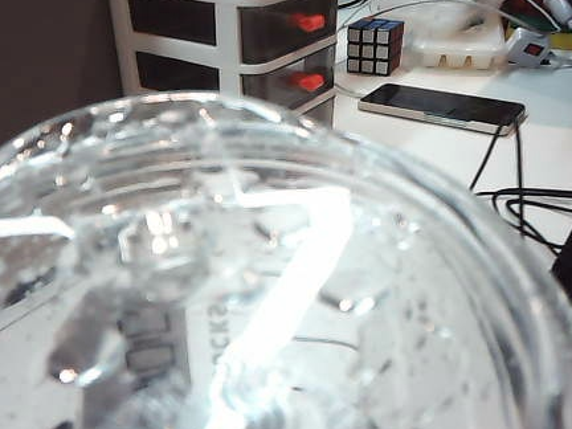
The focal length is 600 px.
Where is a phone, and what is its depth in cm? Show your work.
Location: (440, 107)
Edges: (365, 96), (522, 121)
Span in pixels = sqrt((522 - 365)^2 + (121 - 96)^2) = 159 px
True span: about 16.6 cm
Distance from the camera = focal length * true span / span in pixels = 600 * 16.6 / 159 = 62.6 cm
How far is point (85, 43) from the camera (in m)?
0.52
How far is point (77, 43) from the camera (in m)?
0.51
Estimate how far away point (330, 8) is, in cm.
51.5
